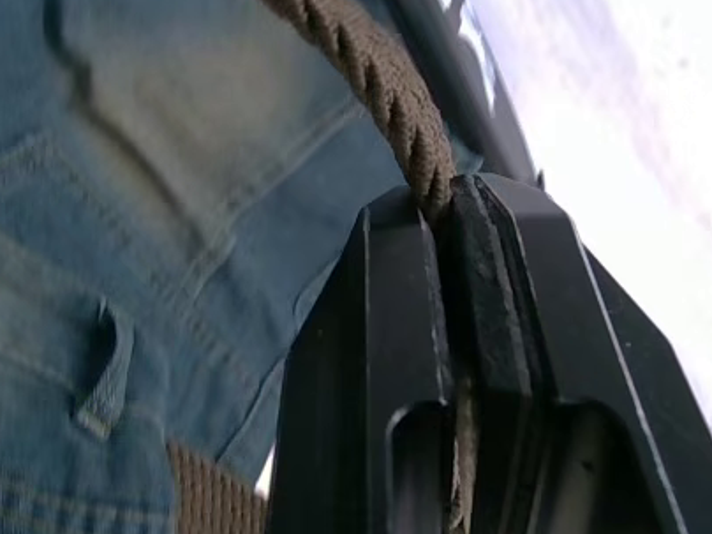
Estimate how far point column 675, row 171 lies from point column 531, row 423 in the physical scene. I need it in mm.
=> The distance is about 737 mm.
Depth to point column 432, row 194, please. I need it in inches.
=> 3.0 in.
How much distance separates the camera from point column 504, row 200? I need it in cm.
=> Maybe 7.7 cm.
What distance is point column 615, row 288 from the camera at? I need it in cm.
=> Approximately 7.0 cm.
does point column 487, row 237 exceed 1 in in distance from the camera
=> Yes.
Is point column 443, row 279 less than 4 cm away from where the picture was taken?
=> No.
